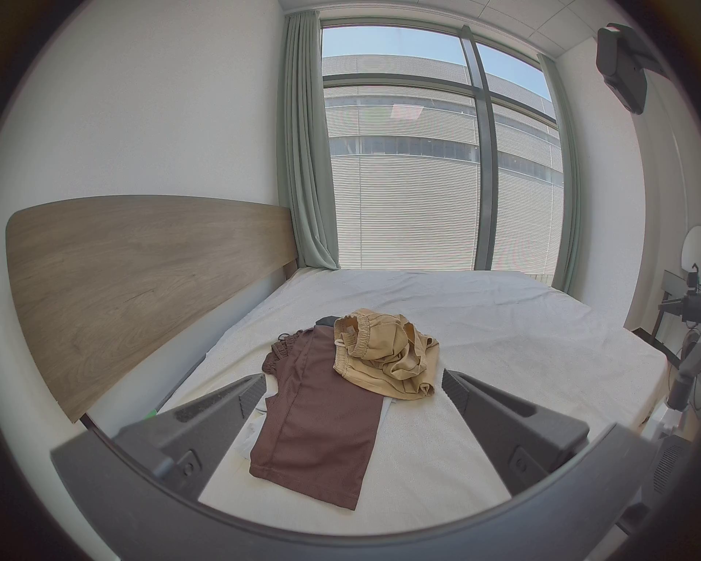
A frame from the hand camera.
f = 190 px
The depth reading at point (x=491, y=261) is 1.41m.
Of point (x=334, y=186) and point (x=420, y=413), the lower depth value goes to point (x=420, y=413).
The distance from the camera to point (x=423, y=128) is 1.25m.
